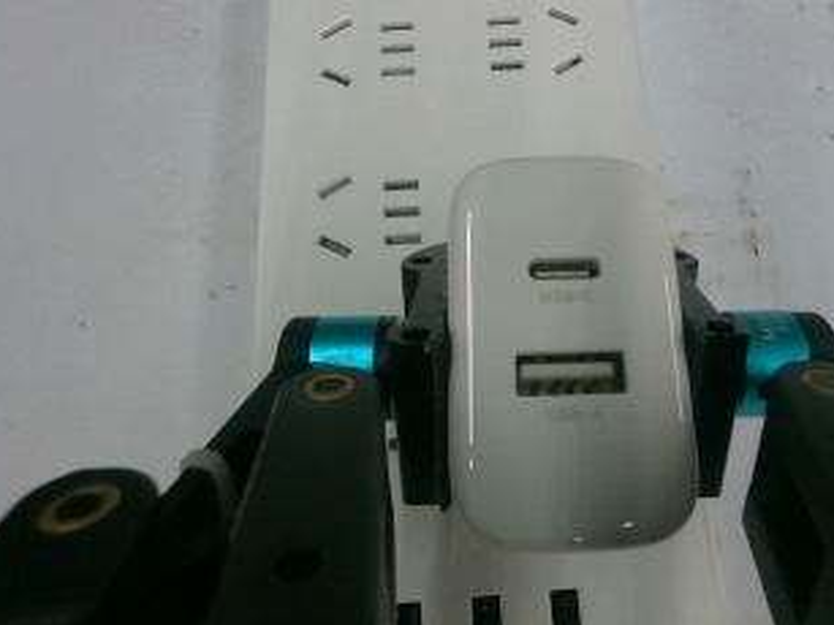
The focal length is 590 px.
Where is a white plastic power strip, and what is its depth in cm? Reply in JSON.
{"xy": [422, 88], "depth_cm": 13.4}
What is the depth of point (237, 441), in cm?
7.5
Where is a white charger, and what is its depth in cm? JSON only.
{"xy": [571, 406], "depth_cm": 8.3}
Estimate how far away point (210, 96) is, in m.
0.168
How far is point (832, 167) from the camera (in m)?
0.164
